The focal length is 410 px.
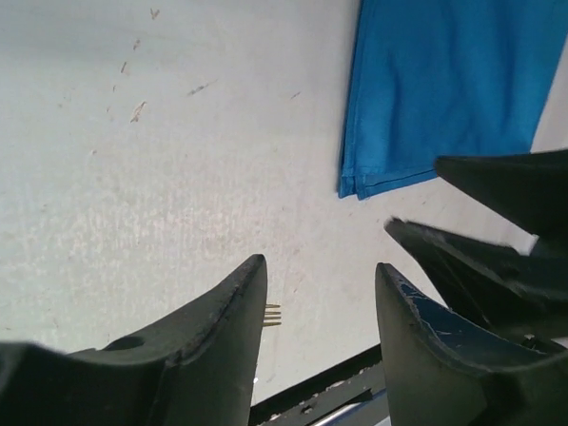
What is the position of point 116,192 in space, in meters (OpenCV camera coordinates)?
(-0.081, -0.010, 0.209)

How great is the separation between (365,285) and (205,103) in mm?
231

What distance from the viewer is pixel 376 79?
268 mm

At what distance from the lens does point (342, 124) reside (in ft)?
0.895

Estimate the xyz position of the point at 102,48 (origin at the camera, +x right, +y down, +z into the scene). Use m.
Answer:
(-0.076, -0.069, 0.180)

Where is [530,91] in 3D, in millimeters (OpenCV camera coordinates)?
(230, -114, 361)

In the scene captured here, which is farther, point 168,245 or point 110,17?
point 168,245

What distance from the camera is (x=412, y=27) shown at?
0.267 m

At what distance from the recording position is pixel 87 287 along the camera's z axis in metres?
0.221

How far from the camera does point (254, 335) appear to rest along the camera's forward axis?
0.377ft

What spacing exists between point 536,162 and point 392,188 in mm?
130

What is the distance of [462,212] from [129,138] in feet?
1.138

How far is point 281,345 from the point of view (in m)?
0.337

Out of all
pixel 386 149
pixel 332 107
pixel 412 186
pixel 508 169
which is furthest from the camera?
pixel 412 186

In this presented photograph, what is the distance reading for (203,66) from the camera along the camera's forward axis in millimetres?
206

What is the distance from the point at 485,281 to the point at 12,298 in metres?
0.227

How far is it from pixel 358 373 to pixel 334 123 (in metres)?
0.290

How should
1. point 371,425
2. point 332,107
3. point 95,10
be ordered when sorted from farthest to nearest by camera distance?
point 371,425 > point 332,107 > point 95,10

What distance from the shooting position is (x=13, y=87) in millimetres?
170

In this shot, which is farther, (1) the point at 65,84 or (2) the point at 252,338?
(1) the point at 65,84

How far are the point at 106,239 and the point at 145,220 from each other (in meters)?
0.021

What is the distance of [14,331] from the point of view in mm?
210

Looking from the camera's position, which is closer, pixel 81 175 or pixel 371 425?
pixel 81 175
